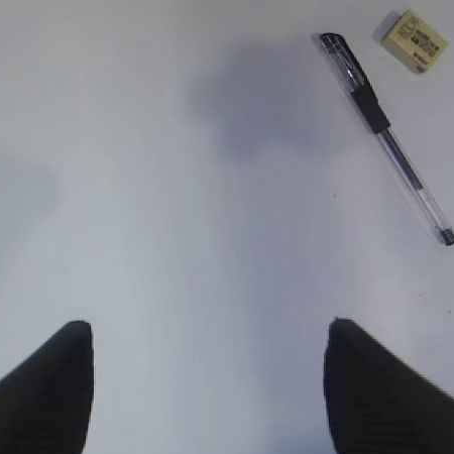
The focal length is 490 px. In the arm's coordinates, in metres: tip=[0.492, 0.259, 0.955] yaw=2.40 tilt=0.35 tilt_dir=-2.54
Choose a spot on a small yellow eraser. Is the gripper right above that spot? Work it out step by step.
Small yellow eraser: pixel (413, 40)
Going straight down, the gripper lands at: (180, 270)
Error right in the picture ≈ 0.138 m
Error up in the picture ≈ 0.138 m
Picture right, in the arm's axes = (cos(yaw), sin(yaw)) = (cos(2.40), sin(2.40)) = (-0.737, 0.675)
Picture up, in the arm's axes = (-sin(yaw), cos(yaw)) = (-0.675, -0.737)
Move = error right × picture right + error up × picture up = 0.138 × (-0.737, 0.675) + 0.138 × (-0.675, -0.737) = (-0.195, -0.009) m
New position = tip + move = (0.492, 0.259) + (-0.195, -0.009) = (0.297, 0.250) m
Distance to move = √((-0.195)² + (-0.009)²) = 0.195 m
Lined up (within 0.02 m)? 0.195 ≥ 0.02, so no
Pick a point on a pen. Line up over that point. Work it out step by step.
Pen: pixel (345, 65)
Going straight down, the gripper lands at: (180, 270)
Error right in the picture ≈ 0.099 m
Error up in the picture ≈ 0.124 m
Picture right, in the arm's axes = (cos(yaw), sin(yaw)) = (cos(2.40), sin(2.40)) = (-0.737, 0.675)
Picture up, in the arm's axes = (-sin(yaw), cos(yaw)) = (-0.675, -0.737)
Move = error right × picture right + error up × picture up = 0.099 × (-0.737, 0.675) + 0.124 × (-0.675, -0.737) = (-0.157, -0.025) m
New position = tip + move = (0.492, 0.259) + (-0.157, -0.025) = (0.335, 0.234) m
Distance to move = √((-0.157)² + (-0.025)²) = 0.159 m
Lined up to begin with (within 0.02 m)? 0.159 ≥ 0.02, so no
